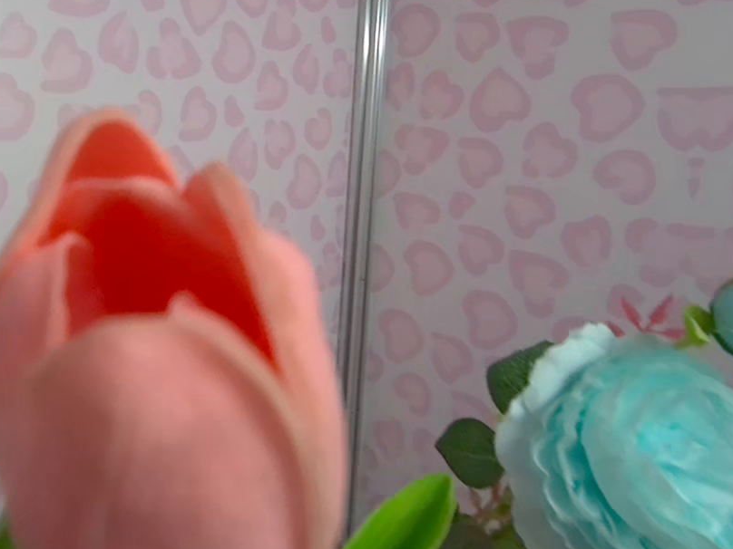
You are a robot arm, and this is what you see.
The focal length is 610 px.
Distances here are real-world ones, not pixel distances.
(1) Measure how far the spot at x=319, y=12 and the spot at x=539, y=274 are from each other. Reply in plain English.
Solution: About 42.0 cm, straight-line.
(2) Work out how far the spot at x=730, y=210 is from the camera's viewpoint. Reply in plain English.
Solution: Maybe 74.4 cm.
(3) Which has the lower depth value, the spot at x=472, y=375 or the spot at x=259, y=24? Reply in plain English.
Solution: The closer one is the spot at x=259, y=24.
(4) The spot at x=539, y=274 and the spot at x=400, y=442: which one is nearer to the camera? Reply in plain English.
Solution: The spot at x=539, y=274, I think.
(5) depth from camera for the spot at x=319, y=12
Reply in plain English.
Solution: Looks like 83.2 cm.
